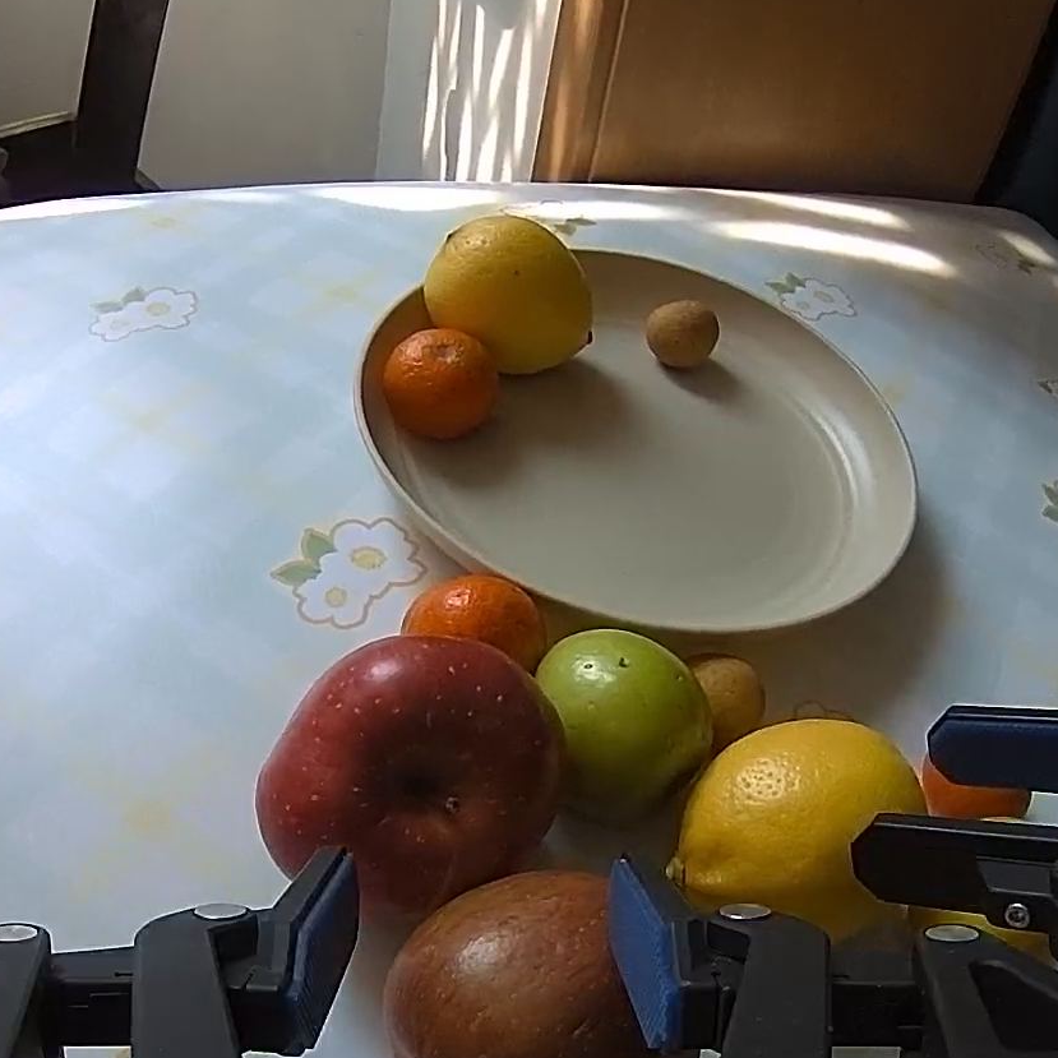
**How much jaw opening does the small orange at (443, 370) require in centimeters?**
3.8cm.

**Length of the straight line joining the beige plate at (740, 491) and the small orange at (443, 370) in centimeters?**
11.2cm.

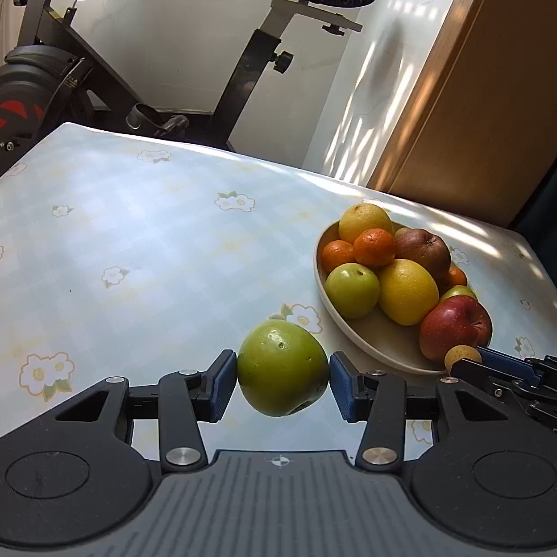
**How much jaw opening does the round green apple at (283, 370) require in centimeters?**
4.0cm.

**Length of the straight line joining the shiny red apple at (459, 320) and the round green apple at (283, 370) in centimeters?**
17.9cm.

